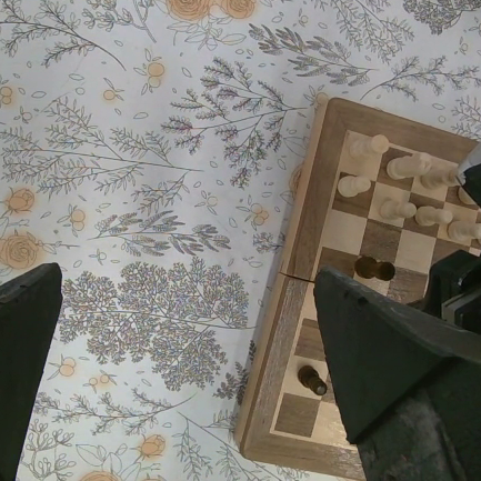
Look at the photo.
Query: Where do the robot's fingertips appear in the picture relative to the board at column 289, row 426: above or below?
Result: above
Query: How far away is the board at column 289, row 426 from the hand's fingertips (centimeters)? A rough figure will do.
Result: roughly 24 centimetres
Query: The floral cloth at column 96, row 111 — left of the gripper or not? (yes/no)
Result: yes
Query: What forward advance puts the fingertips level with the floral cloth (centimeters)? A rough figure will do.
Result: roughly 20 centimetres
